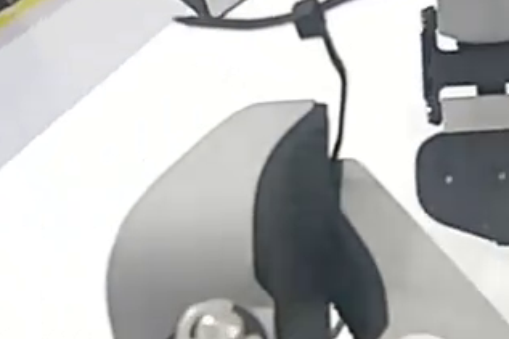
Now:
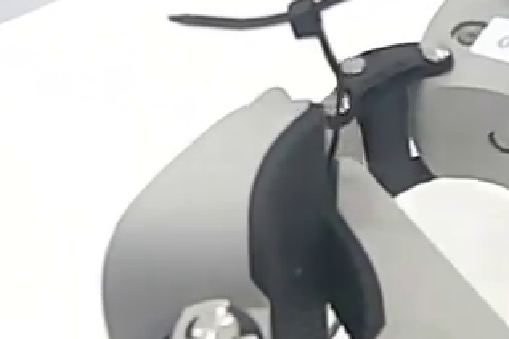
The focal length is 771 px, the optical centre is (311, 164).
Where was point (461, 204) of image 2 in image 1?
hidden
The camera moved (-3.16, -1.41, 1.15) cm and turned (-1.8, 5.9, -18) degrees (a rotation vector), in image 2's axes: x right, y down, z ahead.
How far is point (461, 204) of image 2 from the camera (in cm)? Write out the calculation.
Same point in image 1: hidden, so can't triangulate
Depth: about 46.0 cm
